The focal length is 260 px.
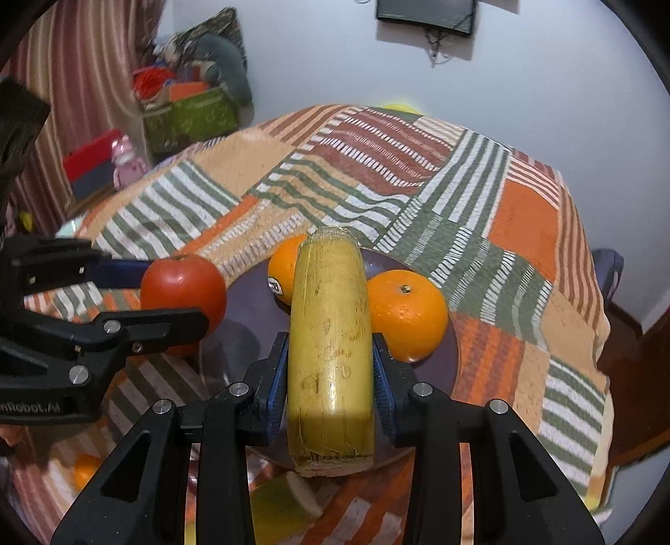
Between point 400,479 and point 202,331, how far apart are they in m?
0.14

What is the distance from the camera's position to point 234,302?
0.20 m

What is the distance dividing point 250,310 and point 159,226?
18.2cm

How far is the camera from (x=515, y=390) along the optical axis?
15.4 cm

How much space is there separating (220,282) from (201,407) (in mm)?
70

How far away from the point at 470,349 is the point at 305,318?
15.9cm

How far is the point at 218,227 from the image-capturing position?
292 millimetres

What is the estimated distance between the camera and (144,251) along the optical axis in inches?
9.67

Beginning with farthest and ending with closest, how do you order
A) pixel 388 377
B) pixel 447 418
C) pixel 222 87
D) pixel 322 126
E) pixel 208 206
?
pixel 222 87 > pixel 322 126 > pixel 208 206 > pixel 388 377 > pixel 447 418

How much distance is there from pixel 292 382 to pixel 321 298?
35 millimetres

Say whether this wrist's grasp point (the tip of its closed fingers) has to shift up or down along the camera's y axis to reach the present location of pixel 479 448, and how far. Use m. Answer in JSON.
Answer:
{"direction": "down", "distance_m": 0.017}

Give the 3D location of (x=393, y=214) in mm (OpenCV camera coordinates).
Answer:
(75, -71, 281)

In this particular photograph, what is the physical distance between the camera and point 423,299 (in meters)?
0.15

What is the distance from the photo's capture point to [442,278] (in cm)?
24.5

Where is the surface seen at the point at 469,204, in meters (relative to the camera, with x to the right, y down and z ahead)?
(0.193, -0.099, 0.303)

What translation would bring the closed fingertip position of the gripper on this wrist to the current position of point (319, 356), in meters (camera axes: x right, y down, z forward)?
(-0.004, -0.008, -0.039)

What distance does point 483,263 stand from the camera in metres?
0.25

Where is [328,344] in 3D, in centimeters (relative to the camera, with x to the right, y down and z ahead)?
(0.0, 2.4, 9.2)

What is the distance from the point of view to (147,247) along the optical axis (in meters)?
0.25

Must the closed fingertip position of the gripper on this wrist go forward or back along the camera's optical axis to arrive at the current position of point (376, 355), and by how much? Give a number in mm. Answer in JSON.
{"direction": "back", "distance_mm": 30}

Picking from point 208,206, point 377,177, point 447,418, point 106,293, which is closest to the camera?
point 447,418

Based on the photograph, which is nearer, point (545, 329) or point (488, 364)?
point (488, 364)

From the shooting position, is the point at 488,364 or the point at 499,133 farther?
the point at 499,133

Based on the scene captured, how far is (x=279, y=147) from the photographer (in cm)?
35.9

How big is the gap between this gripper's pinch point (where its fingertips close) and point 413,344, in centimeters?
5.7

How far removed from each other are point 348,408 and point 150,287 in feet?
0.35

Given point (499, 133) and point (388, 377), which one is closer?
point (388, 377)
